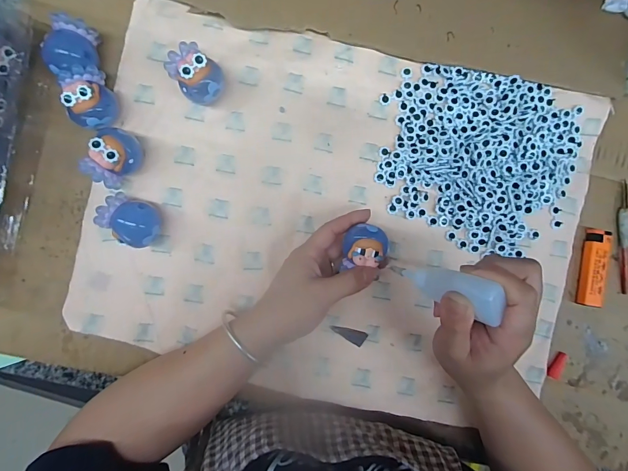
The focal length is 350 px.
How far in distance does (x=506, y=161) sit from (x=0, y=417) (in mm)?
1521

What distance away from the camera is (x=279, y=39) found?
13.55 inches

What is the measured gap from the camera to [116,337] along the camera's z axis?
0.34 meters

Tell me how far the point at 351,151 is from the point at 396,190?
0.198 ft

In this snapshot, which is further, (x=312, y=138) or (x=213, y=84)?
(x=312, y=138)

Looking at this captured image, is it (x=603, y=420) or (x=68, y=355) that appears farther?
(x=603, y=420)

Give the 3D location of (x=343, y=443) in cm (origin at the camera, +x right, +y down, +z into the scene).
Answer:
(2.4, 17.1, 29.1)

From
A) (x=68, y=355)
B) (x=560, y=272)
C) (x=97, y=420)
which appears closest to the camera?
(x=97, y=420)

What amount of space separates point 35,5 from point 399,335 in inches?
18.05

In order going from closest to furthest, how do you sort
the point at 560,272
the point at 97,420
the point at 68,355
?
the point at 97,420
the point at 68,355
the point at 560,272

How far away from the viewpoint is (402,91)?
35.6 centimetres

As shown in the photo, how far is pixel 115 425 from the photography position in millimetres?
282

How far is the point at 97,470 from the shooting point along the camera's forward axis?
0.945 ft

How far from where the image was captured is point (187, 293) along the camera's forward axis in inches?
13.48

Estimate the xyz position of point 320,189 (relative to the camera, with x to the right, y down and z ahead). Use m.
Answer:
(0.006, -0.046, 0.355)

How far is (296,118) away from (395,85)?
0.345 ft

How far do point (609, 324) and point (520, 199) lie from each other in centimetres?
17.0

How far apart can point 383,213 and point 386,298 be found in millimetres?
87

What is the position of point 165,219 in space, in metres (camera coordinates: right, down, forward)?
(-0.143, -0.015, 0.340)

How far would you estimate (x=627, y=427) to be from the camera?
0.38 metres

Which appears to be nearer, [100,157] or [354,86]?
[100,157]

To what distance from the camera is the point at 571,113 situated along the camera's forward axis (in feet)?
1.20

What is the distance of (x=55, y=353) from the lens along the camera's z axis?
1.092 ft
